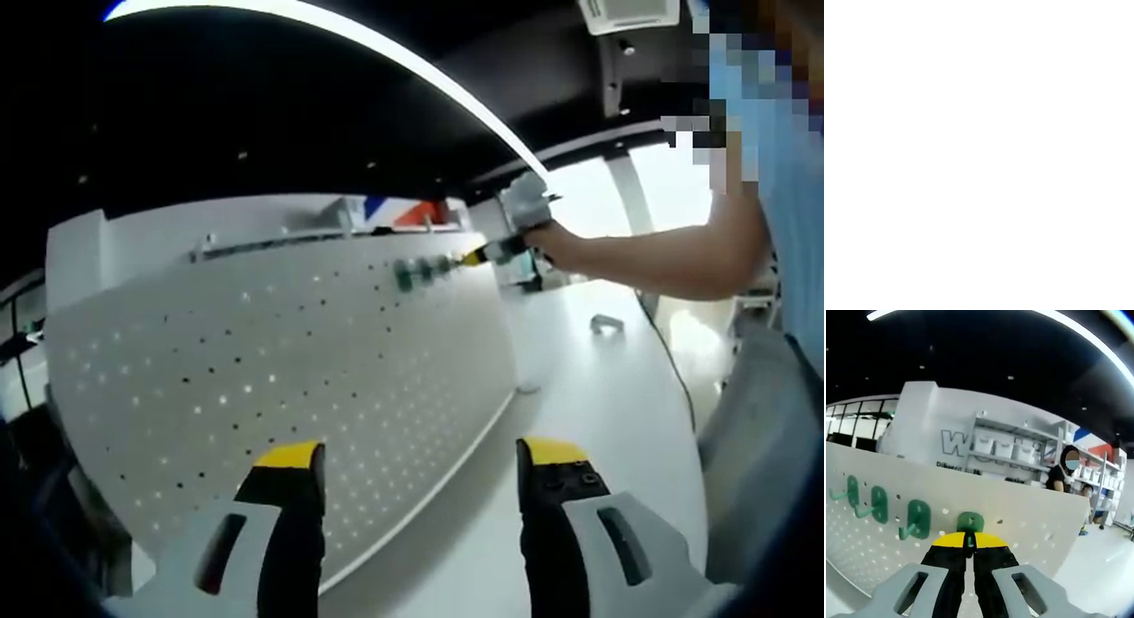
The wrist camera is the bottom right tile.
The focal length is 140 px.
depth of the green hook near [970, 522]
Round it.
12 cm.

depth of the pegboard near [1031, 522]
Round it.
12 cm.

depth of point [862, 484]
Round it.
11 cm.

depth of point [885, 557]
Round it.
12 cm.

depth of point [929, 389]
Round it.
230 cm.

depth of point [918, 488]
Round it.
12 cm.

